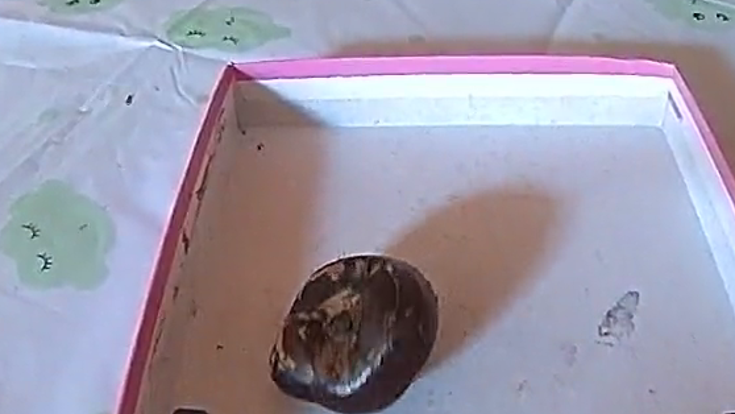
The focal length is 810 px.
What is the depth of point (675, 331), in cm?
25.7
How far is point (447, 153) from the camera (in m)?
0.323
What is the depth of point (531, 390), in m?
0.238
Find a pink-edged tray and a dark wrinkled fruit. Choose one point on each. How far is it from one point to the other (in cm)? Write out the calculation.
Pink-edged tray: at (455, 66), depth ≈ 32.5 cm
Dark wrinkled fruit: at (354, 351), depth ≈ 21.5 cm
Difference in the image plane ≈ 9.9 cm
Depth difference = 32.5 - 21.5 = 11.0 cm
Distance = sqrt(difference in the image plane^2 + depth difference^2) = sqrt(9.9^2 + 11.0^2) = 14.8 cm
